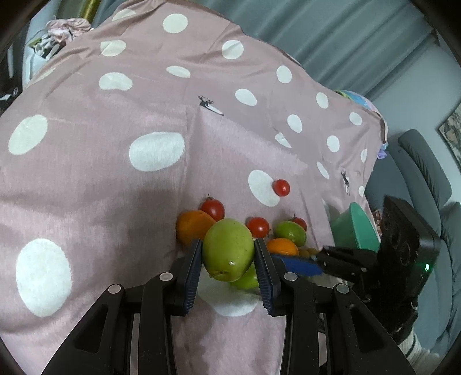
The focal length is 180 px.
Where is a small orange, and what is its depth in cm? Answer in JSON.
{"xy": [282, 246], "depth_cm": 19.2}
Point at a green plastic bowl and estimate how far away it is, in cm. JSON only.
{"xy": [353, 229], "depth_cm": 24.5}
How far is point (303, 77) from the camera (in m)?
0.51
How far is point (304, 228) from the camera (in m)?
0.26
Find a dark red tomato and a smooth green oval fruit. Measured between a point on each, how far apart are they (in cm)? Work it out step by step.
Dark red tomato: at (258, 226), depth ≈ 21.6 cm
Smooth green oval fruit: at (228, 253), depth ≈ 9.8 cm
Offset across the image ≈ 3.8 cm
Depth offset = 21.6 - 9.8 = 11.8 cm
Straight-line distance = √(offset across the image² + depth offset²) = √(3.8² + 11.8²) = 12.4 cm
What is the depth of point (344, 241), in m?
0.26
